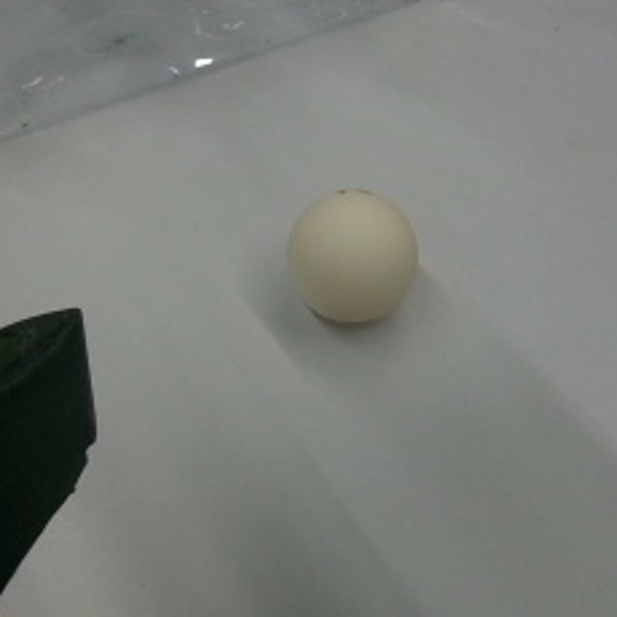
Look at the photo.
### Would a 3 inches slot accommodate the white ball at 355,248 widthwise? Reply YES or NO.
YES

